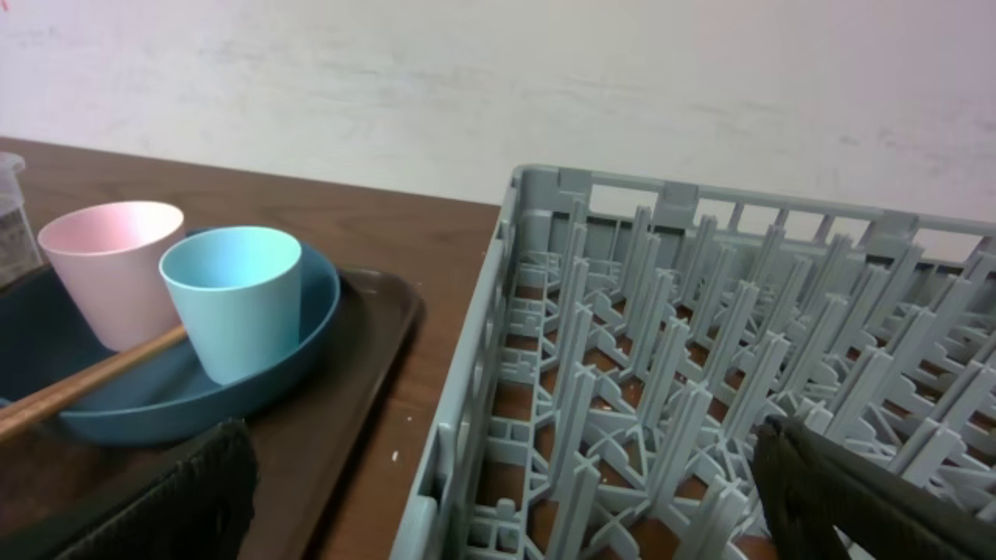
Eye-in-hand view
Moving the brown tray @ (x=305, y=430) over to the glossy blue plate @ (x=47, y=329) requires a horizontal shift in the frame to the left.
If the robot picked up the chopstick @ (x=42, y=403), it would carry it to the brown tray @ (x=305, y=430) by moving it to the right in the frame.
Sliding the glossy blue plate @ (x=47, y=329) over to the brown tray @ (x=305, y=430) would move it in the image in this vertical direction: down.
